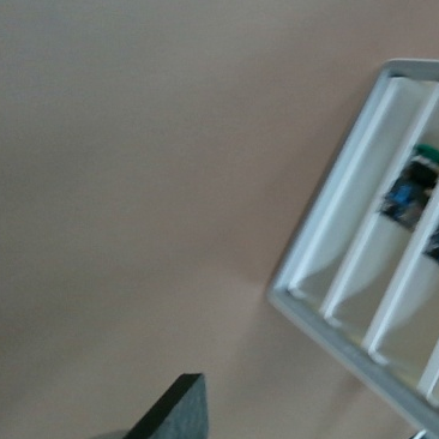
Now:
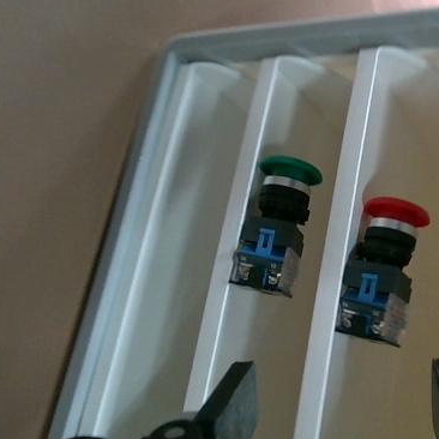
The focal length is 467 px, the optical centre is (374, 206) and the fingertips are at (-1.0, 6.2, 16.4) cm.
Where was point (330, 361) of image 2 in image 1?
[412, 268]
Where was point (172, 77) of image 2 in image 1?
[382, 85]
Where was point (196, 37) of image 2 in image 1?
[401, 62]
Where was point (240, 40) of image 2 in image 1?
[427, 67]
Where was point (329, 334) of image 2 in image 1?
[415, 252]
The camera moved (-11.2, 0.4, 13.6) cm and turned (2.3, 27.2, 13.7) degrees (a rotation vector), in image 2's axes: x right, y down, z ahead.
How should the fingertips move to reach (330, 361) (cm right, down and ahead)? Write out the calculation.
Match in image 1: (412, 268)
Lens distortion: small
Without the rotation = (412, 268) rotated by (-2.3, -27.2, -13.7) degrees = (200, 309)
Parallax in x = 200 - 330 = -130 px
Pixels from centre = 200 - 374 = -174 px
Depth = (focal length * move right - pixels from centre * move ahead) / parallax = (467 * (-11.2) - (-174) * 13.6) / (-130) = (-5230.4 - (-2366.4)) / (-130) = -2864 / (-130) = 22.0 cm
Right of the camera = (x - centre x) * depth / focal length = (330 - 374) * 22.0 / 467 = -2.1 cm
Down from the camera = (y - centre y) * depth / focal length = (361 - 206) * 22.0 / 467 = 7.3 cm
From the fingertips = (right, down, depth) - fingertips = (-2.1, 7.3, 22.0) - (-1.0, 6.2, 16.4) = (-1.1, 1.1, 5.6) cm
If I closed now, would that point be between the fingertips? no
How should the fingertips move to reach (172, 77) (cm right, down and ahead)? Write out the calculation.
Match in image 1: (382, 85)
Lens distortion: small
Without the rotation = (382, 85) rotated by (-2.3, -27.2, -13.7) degrees = (115, 121)
Parallax in x = 115 - 172 = -57 px
Pixels from centre = 115 - 374 = -259 px
Depth = (focal length * move right - pixels from centre * move ahead) / parallax = (467 * (-11.2) - (-259) * 13.6) / (-57) = (-5230.4 - (-3522.4)) / (-57) = -1708 / (-57) = 30.0 cm
Right of the camera ~ -13.1 cm
Down from the camera ~ -8.4 cm
From the fingertips = (right, down, depth) - fingertips = (-13.1, -8.4, 30.0) - (-1.0, 6.2, 16.4) = (-12.1, -14.6, 13.6) cm
If I closed now, would that point be between the fingertips? no
